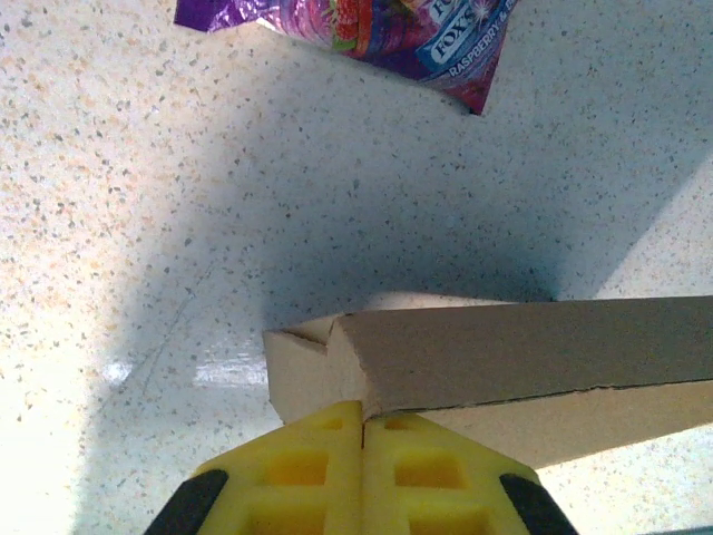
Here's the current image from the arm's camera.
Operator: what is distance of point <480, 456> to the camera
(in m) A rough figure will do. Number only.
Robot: 0.07
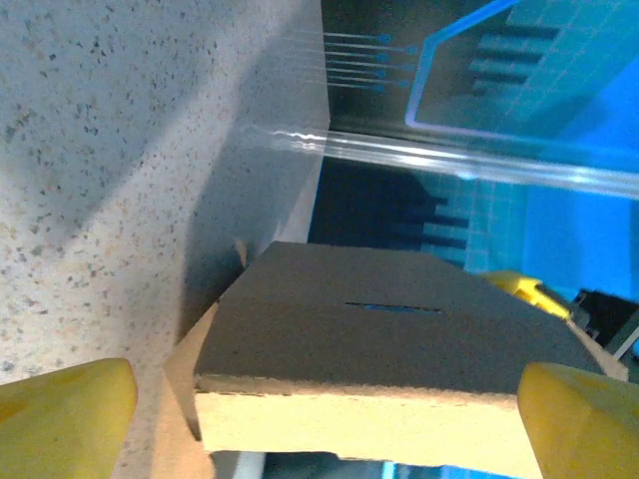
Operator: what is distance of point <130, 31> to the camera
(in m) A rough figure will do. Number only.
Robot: 0.14
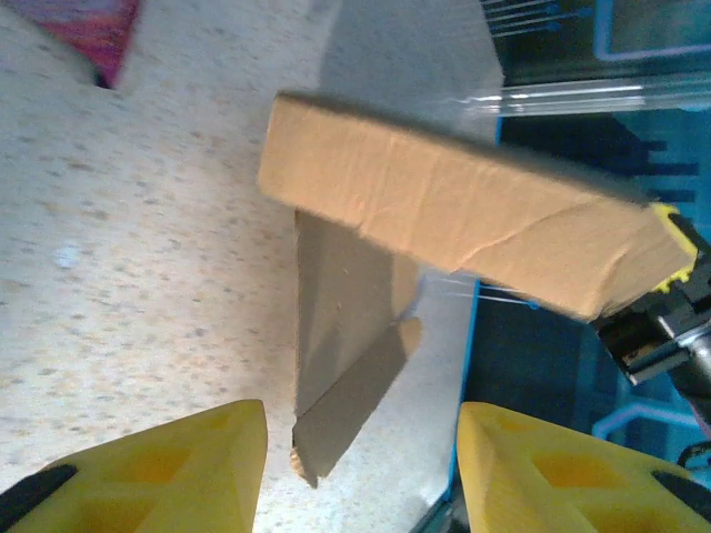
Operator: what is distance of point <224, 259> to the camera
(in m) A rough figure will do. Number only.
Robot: 0.22
